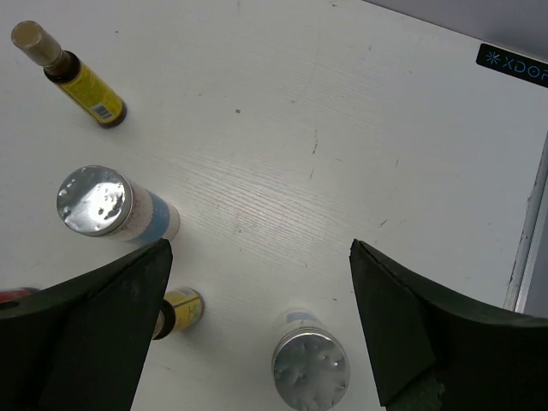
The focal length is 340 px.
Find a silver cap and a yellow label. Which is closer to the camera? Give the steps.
Silver cap: pixel (311, 368), depth ≈ 24.8 cm
Yellow label: pixel (88, 90), depth ≈ 36.5 cm
Comparison: 24.8 < 36.5
Answer: silver cap
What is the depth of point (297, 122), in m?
0.437
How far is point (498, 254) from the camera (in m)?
0.407
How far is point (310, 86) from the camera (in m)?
0.445
